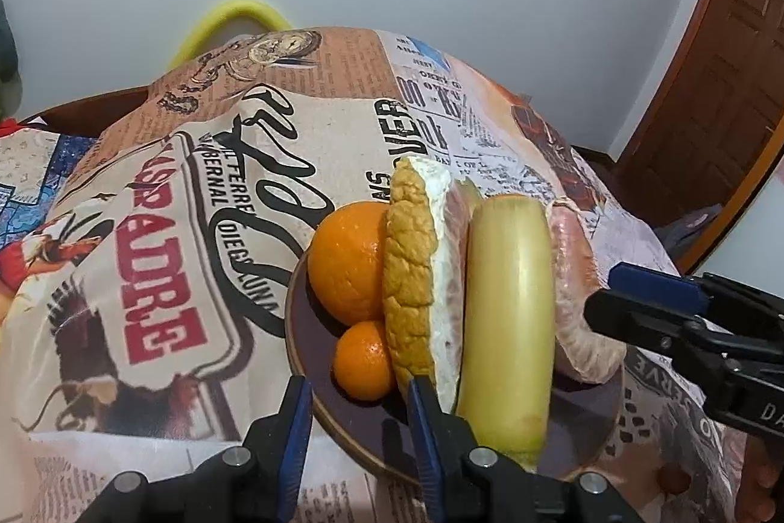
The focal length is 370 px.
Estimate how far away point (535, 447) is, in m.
0.12
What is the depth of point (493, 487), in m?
0.07
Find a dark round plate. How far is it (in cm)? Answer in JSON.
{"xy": [373, 433], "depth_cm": 14.1}
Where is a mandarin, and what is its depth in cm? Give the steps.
Pixel: (346, 254)
Edge pixels: (342, 323), (349, 204)
Apparent size = √((349 − 342)² + (323 − 204)²) = 119 px
True size ≈ 5.5 cm
Distance = focal length × true size ÷ apparent size = 370 × 5.5 ÷ 119 = 17.1 cm
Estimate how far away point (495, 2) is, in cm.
104.7
